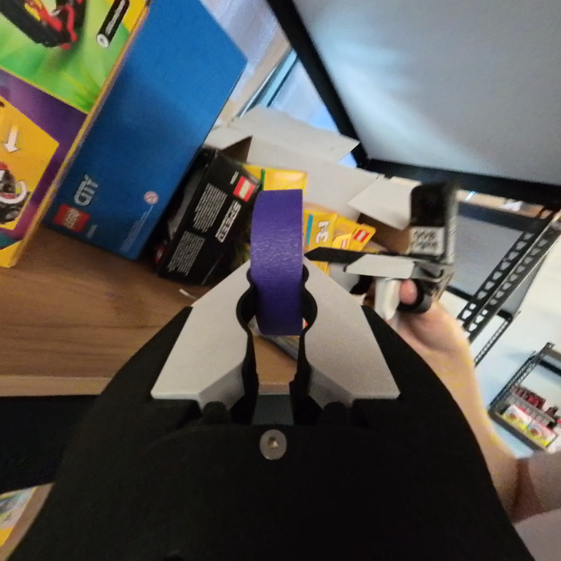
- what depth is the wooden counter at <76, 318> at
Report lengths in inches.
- about 5.1 in
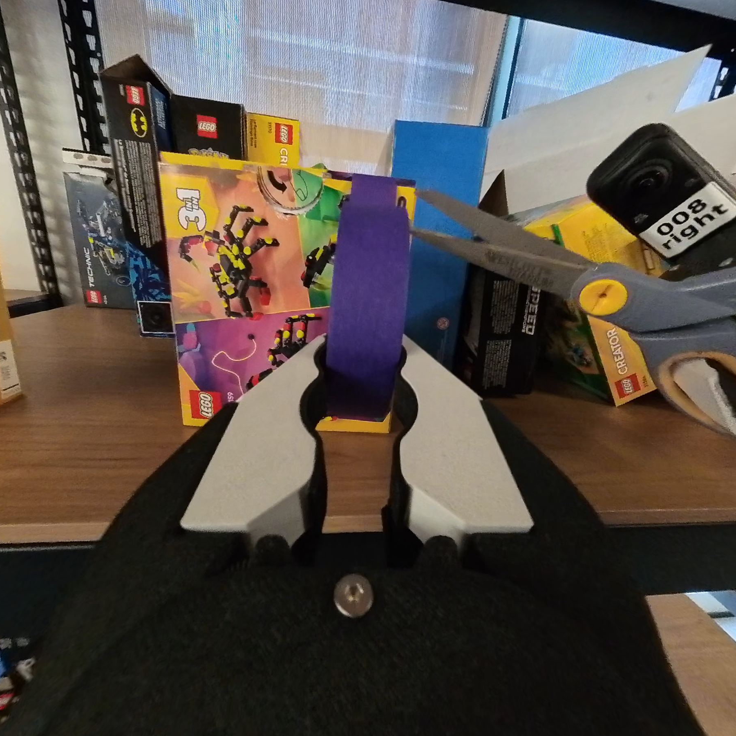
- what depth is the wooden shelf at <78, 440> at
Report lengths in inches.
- about 7.6 in
